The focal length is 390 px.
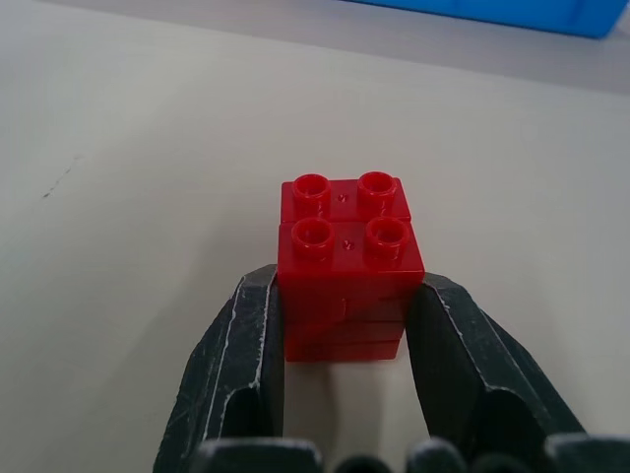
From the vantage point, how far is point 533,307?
12.3 cm

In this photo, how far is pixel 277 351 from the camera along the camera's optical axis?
7.1 cm

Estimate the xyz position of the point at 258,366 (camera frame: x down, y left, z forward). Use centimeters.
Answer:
(2.0, 0.8, 6.0)

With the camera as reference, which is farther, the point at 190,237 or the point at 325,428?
the point at 190,237

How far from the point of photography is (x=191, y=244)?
133 millimetres

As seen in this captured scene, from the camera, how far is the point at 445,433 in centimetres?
6.8

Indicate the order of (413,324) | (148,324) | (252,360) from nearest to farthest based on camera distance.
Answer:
1. (252,360)
2. (413,324)
3. (148,324)

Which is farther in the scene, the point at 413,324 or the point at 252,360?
the point at 413,324

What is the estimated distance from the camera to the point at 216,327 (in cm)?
6.8

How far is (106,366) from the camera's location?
0.332 ft

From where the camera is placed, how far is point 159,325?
0.365ft

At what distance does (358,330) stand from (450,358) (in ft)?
0.090

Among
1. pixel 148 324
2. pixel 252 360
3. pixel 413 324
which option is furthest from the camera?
pixel 148 324

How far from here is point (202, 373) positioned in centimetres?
6.1

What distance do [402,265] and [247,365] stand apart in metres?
0.038

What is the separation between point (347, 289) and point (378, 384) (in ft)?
0.121

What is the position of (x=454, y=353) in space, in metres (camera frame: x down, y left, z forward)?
(0.020, -0.024, 0.066)

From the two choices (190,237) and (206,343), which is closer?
(206,343)

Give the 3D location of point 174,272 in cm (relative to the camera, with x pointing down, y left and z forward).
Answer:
(1.2, 4.4, 12.5)

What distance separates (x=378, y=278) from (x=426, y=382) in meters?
0.023

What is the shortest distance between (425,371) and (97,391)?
3.11 inches

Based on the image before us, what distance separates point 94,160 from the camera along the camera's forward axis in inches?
6.53

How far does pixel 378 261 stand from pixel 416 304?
1.3 centimetres
